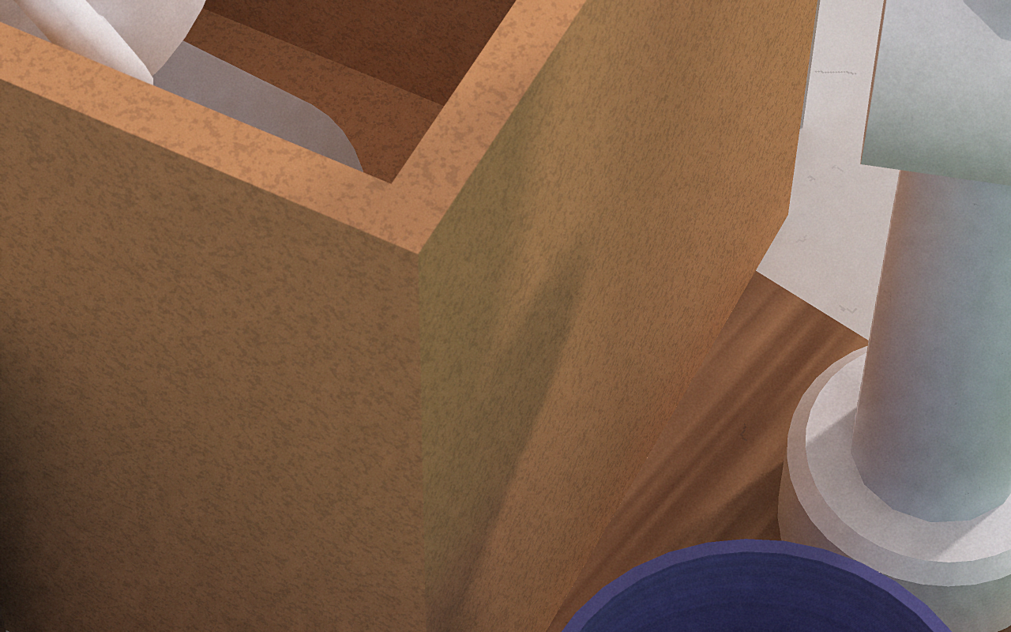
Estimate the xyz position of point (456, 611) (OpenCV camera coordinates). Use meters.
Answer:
(-0.010, 0.062, 0.660)

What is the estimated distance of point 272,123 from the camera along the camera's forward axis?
708 millimetres

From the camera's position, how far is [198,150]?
551 mm

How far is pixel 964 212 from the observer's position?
24.97 inches

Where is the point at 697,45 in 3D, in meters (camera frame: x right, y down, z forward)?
(0.040, -0.057, 0.661)

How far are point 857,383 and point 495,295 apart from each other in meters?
0.178

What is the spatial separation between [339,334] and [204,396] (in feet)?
0.171

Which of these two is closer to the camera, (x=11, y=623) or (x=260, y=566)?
(x=260, y=566)

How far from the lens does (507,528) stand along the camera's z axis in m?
0.673

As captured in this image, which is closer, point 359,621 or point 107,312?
point 107,312

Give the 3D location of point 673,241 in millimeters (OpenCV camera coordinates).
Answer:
(38, -17, 712)

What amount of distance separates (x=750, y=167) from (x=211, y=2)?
0.578 feet

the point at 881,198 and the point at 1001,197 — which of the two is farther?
the point at 881,198

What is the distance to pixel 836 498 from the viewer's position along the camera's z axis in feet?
2.392

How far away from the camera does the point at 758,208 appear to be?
30.85 inches

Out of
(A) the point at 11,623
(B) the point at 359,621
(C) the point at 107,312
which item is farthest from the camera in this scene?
(A) the point at 11,623

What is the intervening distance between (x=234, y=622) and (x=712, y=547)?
0.374ft

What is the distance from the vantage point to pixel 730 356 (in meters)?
0.795

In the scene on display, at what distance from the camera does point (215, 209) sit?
1.833 feet

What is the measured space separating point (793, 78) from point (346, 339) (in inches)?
8.82

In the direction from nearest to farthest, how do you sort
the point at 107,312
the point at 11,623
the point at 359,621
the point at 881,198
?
1. the point at 107,312
2. the point at 359,621
3. the point at 11,623
4. the point at 881,198

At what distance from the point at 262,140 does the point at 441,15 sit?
26.1cm

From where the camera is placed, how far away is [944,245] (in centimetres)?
64.6
